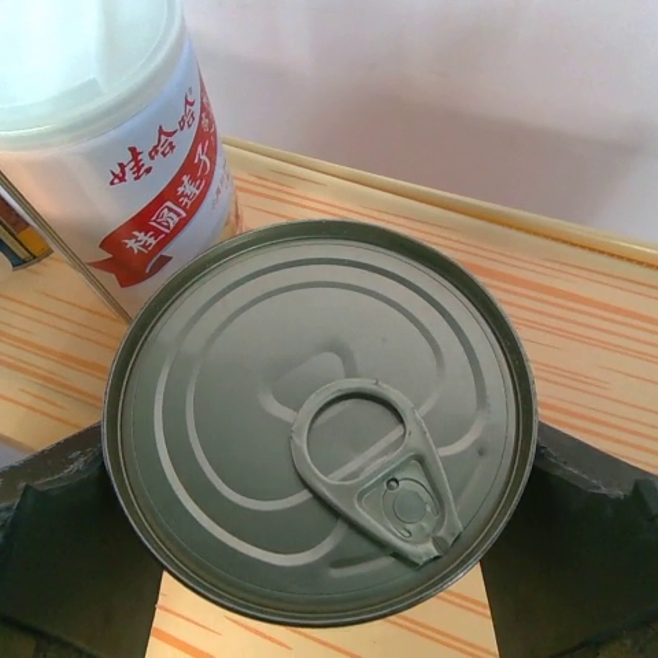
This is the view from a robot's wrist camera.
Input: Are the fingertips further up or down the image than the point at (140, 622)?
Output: up
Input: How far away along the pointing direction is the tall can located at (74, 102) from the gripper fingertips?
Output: 3 cm
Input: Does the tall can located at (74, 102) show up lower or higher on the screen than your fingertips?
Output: higher
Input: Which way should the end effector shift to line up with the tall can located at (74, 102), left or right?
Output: left
